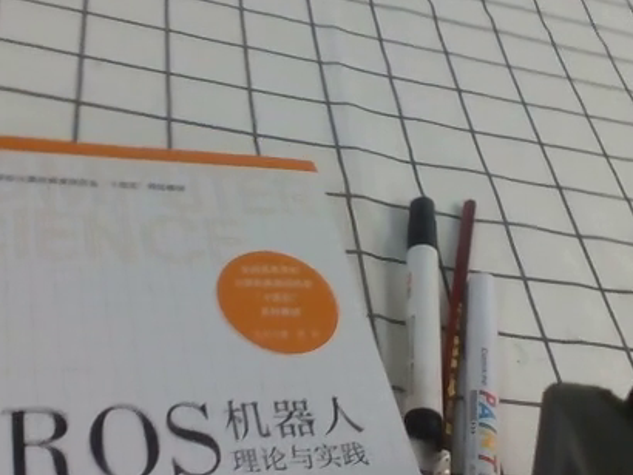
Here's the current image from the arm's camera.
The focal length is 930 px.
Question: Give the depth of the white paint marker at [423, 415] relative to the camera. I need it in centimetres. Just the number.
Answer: 39.3

